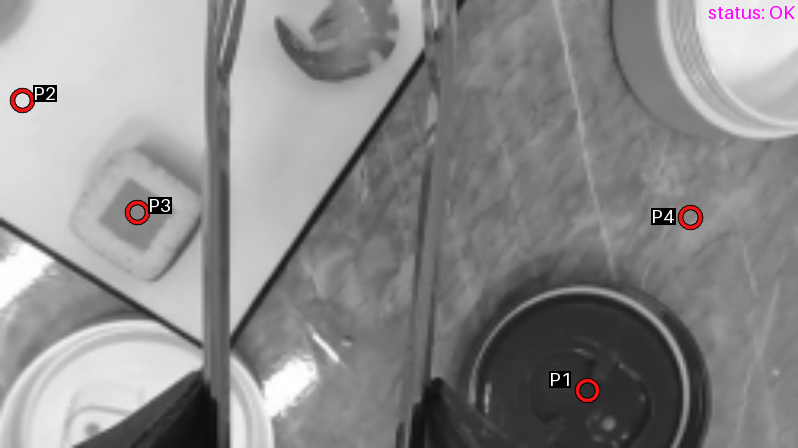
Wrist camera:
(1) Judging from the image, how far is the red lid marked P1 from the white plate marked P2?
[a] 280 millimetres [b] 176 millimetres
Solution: [a] 280 millimetres
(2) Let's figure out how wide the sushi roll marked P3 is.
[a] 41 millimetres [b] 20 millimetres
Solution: [a] 41 millimetres
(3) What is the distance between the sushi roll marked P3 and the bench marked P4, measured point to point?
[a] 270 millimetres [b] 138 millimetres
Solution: [a] 270 millimetres
